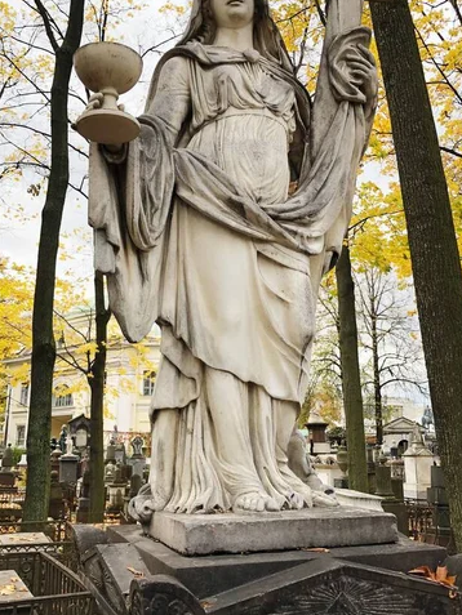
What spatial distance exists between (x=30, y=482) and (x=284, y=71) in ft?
27.5

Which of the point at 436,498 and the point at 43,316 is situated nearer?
the point at 43,316

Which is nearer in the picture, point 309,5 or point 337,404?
point 309,5

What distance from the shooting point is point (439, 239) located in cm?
613

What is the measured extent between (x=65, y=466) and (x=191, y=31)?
20248 millimetres

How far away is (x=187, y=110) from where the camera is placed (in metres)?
3.63

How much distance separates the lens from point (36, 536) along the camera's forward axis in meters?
9.08

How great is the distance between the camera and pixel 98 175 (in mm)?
2964

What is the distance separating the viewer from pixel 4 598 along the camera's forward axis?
583 cm

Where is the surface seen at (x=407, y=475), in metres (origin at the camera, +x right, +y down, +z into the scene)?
(5.78, 5.50, 22.16)

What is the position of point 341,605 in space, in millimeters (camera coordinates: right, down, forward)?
(372, 1004, 2293)

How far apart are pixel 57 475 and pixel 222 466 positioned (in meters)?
22.0

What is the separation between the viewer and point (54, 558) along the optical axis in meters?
7.89

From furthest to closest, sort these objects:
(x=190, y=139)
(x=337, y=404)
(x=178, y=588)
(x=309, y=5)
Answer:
(x=337, y=404) > (x=309, y=5) > (x=190, y=139) > (x=178, y=588)

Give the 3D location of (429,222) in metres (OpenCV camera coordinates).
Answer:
(1.83, -0.79, 6.17)

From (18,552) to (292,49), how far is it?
9850 millimetres

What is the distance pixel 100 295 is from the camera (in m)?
15.4

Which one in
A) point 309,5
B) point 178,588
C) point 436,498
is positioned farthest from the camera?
point 436,498

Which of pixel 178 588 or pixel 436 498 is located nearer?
pixel 178 588

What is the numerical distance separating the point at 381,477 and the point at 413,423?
1056 inches

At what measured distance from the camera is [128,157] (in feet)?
9.82

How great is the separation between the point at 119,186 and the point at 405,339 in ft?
110

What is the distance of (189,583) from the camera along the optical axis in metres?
2.34
